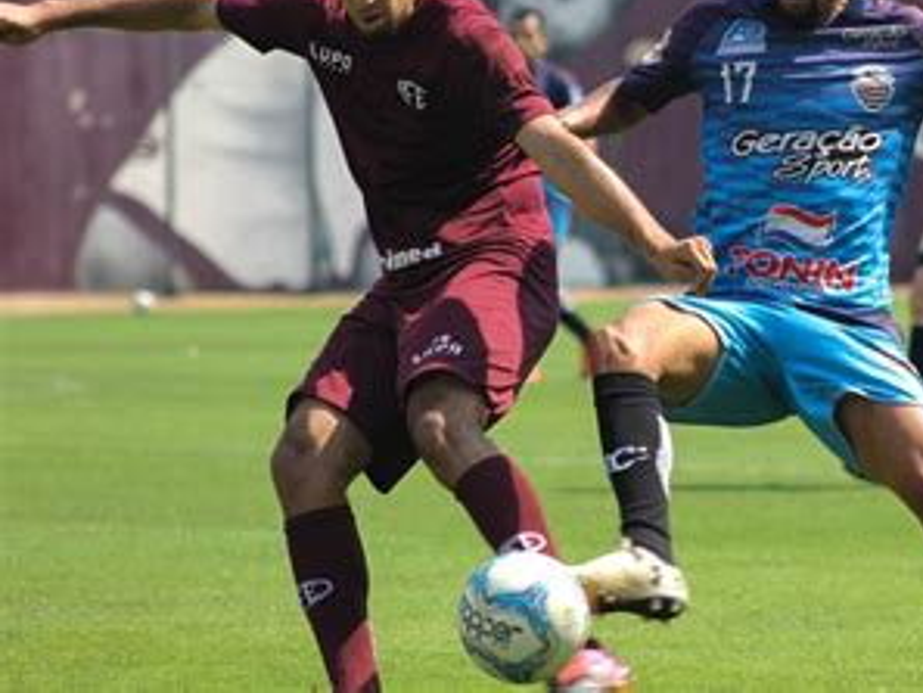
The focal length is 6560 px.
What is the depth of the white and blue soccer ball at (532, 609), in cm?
1446.9
